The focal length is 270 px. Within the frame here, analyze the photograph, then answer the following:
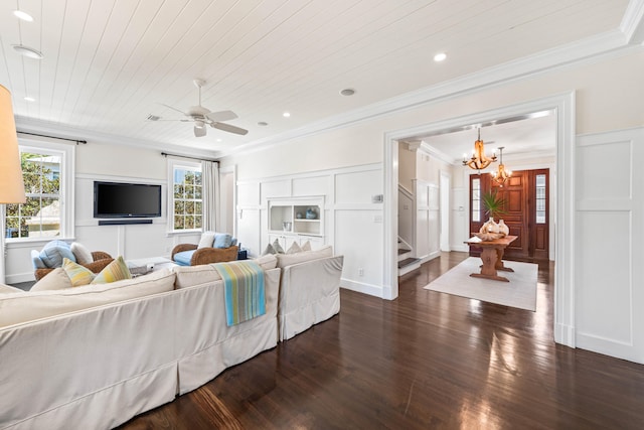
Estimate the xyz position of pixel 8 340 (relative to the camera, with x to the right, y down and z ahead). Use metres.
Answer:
(-1.59, 0.64, 1.37)

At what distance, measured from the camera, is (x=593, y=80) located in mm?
2623

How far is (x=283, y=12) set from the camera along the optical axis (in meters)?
2.19

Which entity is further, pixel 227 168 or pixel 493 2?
pixel 227 168

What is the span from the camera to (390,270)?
409 centimetres

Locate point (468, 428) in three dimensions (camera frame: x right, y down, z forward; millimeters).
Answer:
(933, 1359, 1722)

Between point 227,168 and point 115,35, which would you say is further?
point 227,168

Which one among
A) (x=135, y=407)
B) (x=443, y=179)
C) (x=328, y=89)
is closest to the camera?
(x=135, y=407)

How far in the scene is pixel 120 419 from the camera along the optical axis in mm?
1716

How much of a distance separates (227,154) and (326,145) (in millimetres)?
3463

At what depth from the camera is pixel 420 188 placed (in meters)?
6.48

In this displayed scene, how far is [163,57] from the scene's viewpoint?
284 cm

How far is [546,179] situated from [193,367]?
29.1ft

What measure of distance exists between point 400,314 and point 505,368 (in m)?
1.32

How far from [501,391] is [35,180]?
7.68m

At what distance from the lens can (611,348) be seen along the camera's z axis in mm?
2529

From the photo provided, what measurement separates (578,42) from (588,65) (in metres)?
0.26

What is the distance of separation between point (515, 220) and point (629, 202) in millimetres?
5821

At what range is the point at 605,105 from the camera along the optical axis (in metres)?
2.57

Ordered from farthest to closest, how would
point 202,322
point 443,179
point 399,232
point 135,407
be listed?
point 443,179
point 399,232
point 202,322
point 135,407

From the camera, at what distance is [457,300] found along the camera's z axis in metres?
4.03

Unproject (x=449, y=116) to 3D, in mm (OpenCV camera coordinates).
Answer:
(1644, -1273, 3488)

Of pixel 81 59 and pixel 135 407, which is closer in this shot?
pixel 135 407
